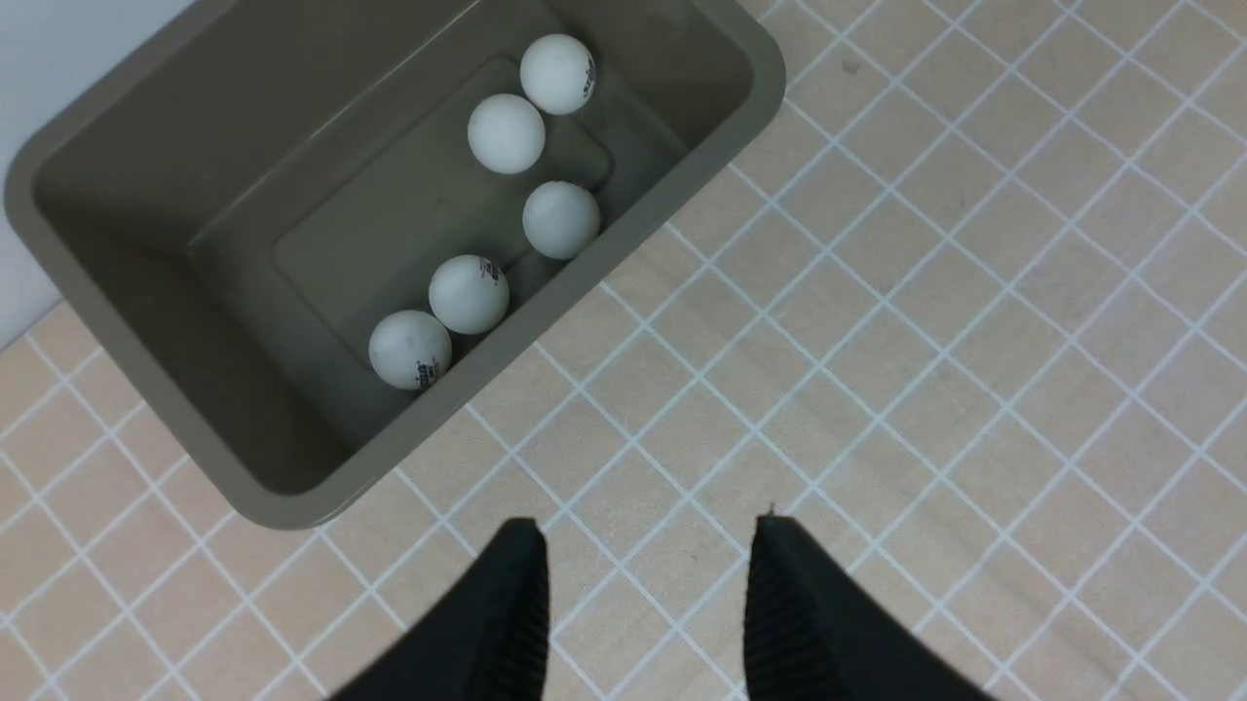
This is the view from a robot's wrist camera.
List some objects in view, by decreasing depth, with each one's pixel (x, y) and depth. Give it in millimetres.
1. gray plastic bin: [233, 210], 486 mm
2. white ping pong ball: [558, 74], 453 mm
3. white ping pong ball: [506, 132], 449 mm
4. white ping pong ball: [560, 219], 442 mm
5. white ping pong ball: [469, 295], 434 mm
6. white ping pong ball: [409, 350], 434 mm

